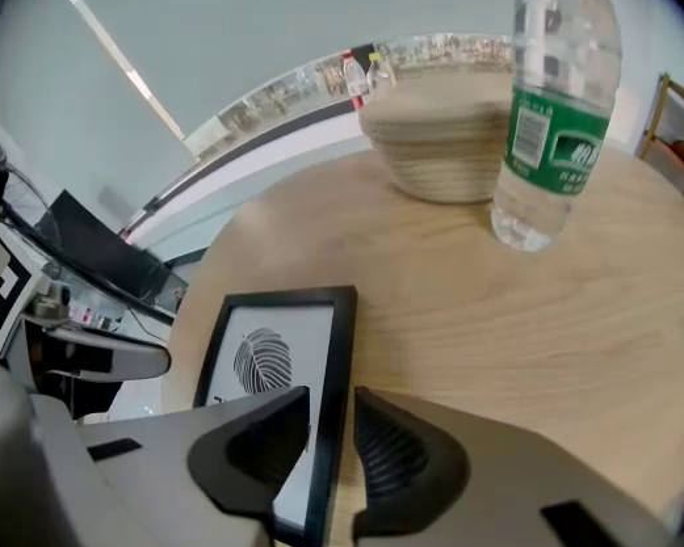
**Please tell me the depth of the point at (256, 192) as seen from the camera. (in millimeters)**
759 millimeters.

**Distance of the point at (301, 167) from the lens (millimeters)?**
660 millimeters.

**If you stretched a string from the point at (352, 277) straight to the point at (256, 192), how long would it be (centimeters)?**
76.2 centimeters.

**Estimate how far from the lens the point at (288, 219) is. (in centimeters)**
27.1 centimeters.

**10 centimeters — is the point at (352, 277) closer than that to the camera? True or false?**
False.

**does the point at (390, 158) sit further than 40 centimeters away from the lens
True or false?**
False.

